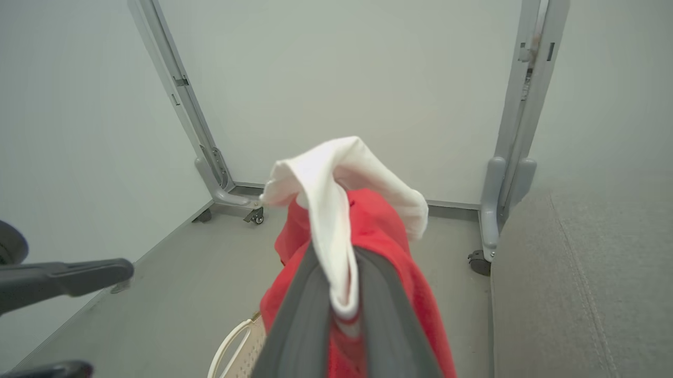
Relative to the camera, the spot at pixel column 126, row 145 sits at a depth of 69.7cm.
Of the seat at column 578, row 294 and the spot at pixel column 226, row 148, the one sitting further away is the spot at pixel column 226, row 148.
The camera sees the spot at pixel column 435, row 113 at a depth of 65.8cm.
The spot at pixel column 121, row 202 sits 70.2cm from the camera.
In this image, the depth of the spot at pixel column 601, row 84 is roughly 50.3cm.
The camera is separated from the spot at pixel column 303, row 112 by 79.2cm.
